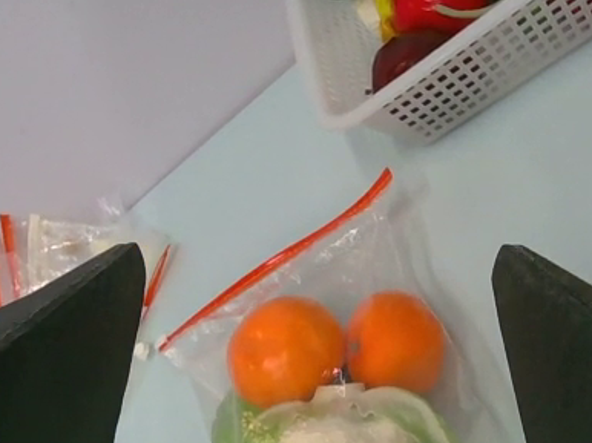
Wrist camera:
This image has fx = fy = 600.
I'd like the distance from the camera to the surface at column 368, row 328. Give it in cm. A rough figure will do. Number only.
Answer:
38
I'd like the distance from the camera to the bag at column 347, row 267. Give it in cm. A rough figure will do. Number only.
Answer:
55
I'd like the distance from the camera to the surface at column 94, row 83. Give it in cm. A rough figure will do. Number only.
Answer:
69
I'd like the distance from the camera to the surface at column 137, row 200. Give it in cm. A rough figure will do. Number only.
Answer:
82
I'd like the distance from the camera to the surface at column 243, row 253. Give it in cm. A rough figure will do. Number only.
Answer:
69
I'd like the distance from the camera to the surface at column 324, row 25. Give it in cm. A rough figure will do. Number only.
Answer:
59
